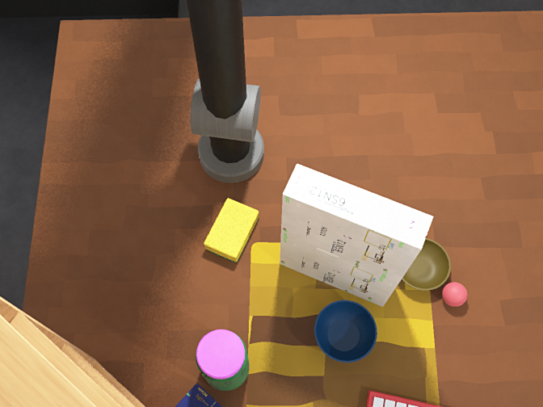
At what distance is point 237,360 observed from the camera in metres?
0.97

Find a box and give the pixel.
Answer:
(348, 235)

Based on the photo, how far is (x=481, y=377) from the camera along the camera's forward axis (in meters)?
1.09

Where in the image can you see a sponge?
[231, 230]

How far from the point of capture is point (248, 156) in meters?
1.22

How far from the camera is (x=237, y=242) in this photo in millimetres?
1153

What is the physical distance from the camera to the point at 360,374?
109.6cm

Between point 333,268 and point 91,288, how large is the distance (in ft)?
1.45

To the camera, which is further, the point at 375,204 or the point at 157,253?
the point at 157,253

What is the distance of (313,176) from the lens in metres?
0.89

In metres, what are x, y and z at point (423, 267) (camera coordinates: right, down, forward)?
(0.278, 0.117, 1.167)

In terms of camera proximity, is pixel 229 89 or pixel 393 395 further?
pixel 393 395

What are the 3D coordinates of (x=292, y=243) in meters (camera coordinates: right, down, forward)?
(0.035, 0.065, 1.043)

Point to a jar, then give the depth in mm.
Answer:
(223,359), 970 mm

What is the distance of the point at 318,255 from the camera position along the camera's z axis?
1042mm

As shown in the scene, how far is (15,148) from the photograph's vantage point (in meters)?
2.13

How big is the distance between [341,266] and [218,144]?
31.8 cm

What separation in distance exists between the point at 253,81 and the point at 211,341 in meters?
0.58

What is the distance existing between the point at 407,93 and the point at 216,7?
607mm

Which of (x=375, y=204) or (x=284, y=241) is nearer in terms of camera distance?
(x=375, y=204)

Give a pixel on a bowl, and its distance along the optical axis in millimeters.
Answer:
(428,267), 1167 millimeters
